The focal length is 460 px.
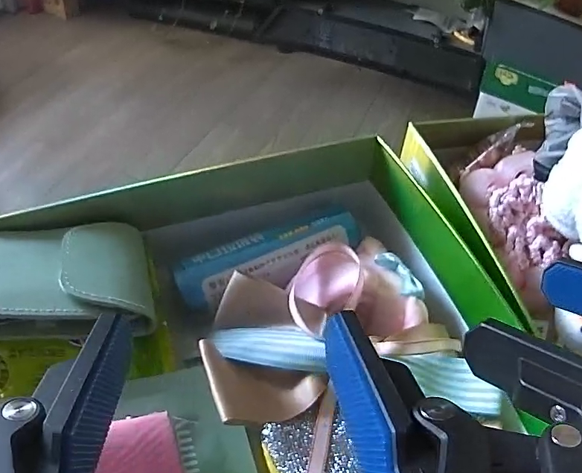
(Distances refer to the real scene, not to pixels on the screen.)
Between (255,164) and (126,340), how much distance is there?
153mm

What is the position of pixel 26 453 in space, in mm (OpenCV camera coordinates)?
(-44, 39, 63)

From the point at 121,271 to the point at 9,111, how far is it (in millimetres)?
1462

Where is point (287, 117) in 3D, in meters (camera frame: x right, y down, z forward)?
(-0.006, -0.339, 1.285)

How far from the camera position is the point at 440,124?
0.923 ft

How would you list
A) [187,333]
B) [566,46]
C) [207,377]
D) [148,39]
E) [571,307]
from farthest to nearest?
[148,39] > [566,46] > [187,333] > [207,377] > [571,307]

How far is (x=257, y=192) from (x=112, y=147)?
1068 mm

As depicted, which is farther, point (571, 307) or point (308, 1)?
point (308, 1)

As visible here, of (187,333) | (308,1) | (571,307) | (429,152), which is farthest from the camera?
(308,1)

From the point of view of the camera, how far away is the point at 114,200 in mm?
225

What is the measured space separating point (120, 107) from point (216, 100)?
30.1 cm

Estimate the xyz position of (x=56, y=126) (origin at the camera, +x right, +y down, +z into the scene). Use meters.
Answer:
(-0.711, -0.333, 1.245)

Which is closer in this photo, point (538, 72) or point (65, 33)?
point (538, 72)

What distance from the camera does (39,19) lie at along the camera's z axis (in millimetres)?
1834

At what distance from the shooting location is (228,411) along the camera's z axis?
169 mm

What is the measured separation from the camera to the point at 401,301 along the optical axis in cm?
21.8

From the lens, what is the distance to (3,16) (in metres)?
1.901

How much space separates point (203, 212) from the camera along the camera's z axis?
0.249 metres

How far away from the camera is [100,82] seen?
1407 mm

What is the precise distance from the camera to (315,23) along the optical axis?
1.358 metres

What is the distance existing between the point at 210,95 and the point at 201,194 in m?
1.195

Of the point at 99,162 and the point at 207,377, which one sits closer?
the point at 207,377

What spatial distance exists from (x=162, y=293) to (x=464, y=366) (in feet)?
0.491
